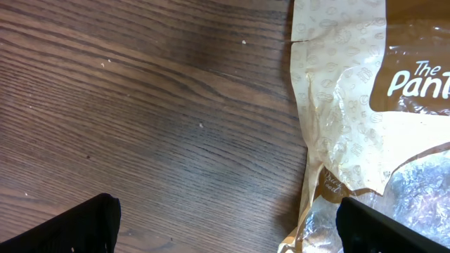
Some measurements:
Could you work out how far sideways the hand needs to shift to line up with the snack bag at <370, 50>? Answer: 72 mm right.
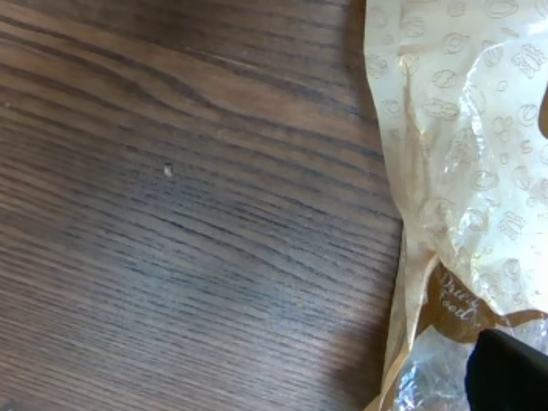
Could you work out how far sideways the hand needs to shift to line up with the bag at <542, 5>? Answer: 72 mm right.
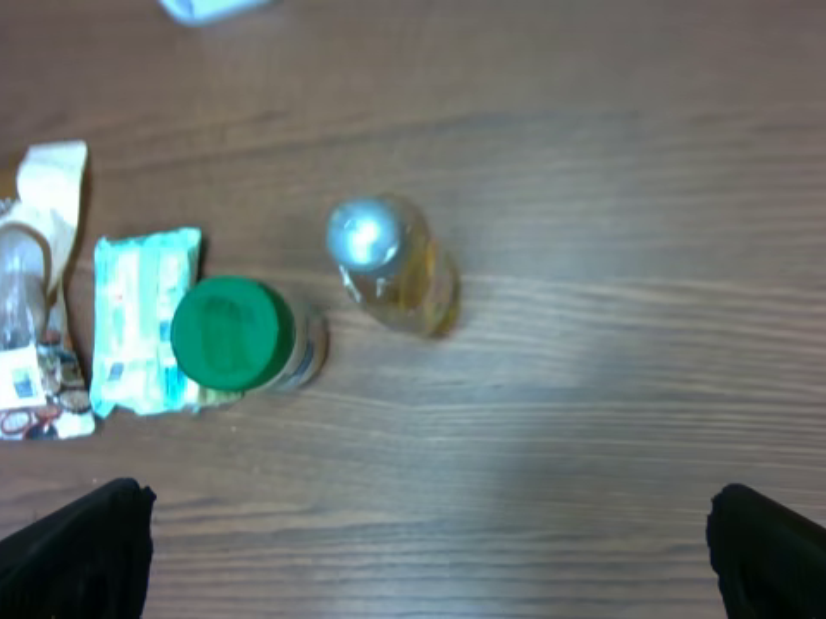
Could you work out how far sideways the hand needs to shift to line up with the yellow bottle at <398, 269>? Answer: 21 mm left.
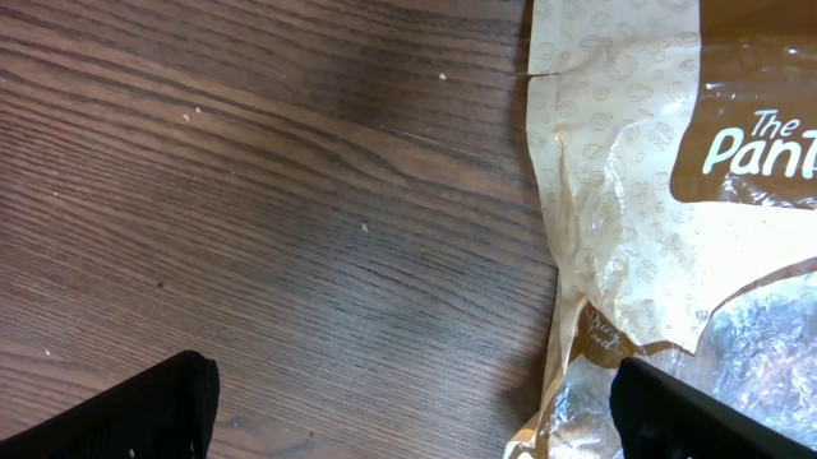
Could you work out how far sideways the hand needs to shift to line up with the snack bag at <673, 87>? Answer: 71 mm right.
